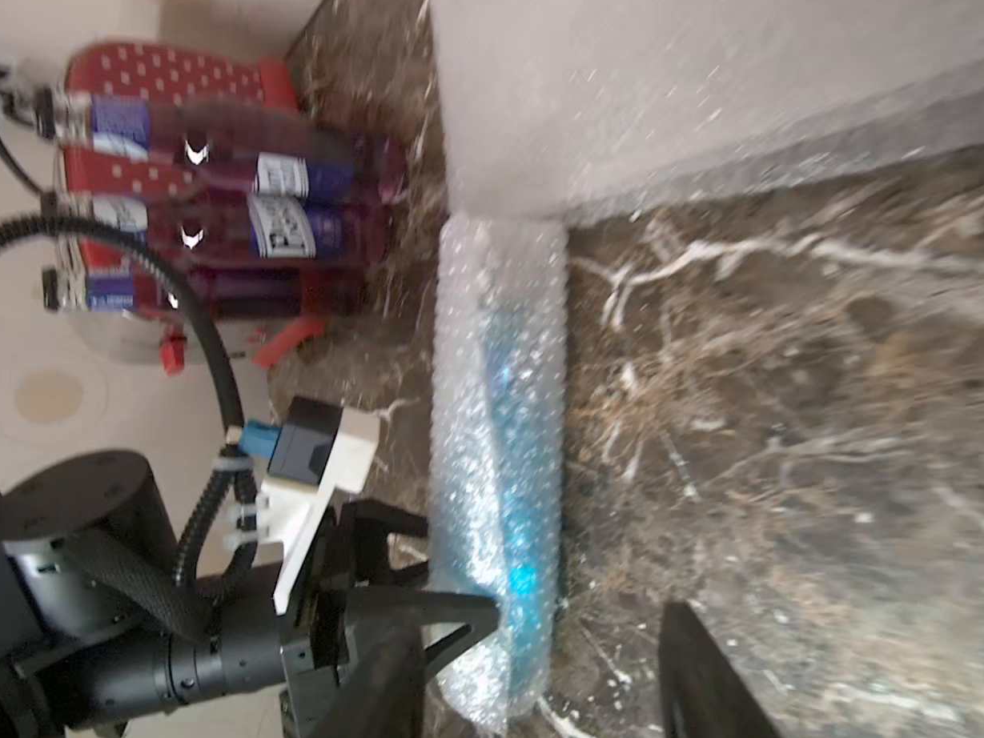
The bottle near <251, 149> is located 35.5 centimetres from the end effector's fingertips.
The off-center distance of the bubble wrap sheet near <497, 383> from the gripper centerline is 2.4 centimetres left.
The forward offset of the bubble wrap sheet near <497, 383> from the gripper's fingertips along the tool axis is 17.4 centimetres.
